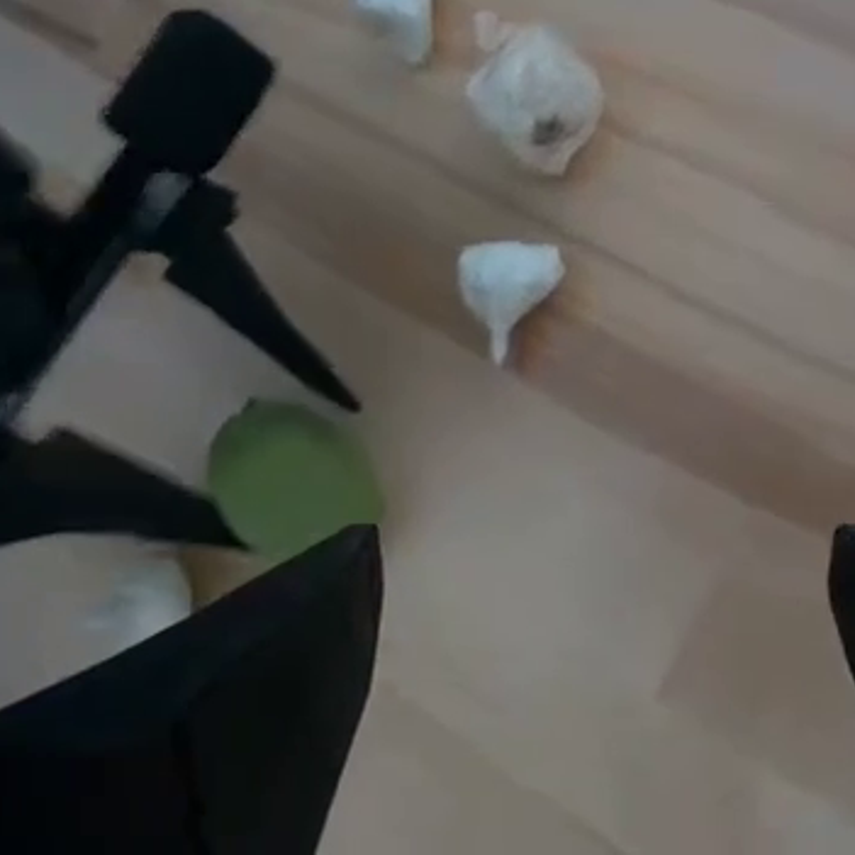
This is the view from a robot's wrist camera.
Input: Pushing a blind up over this picture from the bottom, which disappears first: the green fruit near column 293, row 478 or the garlic bulb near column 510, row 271?
A: the green fruit
B: the garlic bulb
Output: A
Input: Which horizontal direction in the camera image points from the green fruit near column 293, row 478 toward the garlic bulb: left or right?
A: left
B: right
Output: B
Input: From this camera angle, which side of the green fruit near column 293, row 478 should you avoid searching to find the garlic bulb: left or right?
A: left
B: right
Output: A
Input: Would the garlic bulb have a smaller row number than the green fruit near column 293, row 478 in an image array where row 0 is the top?
A: no
B: yes
Output: B
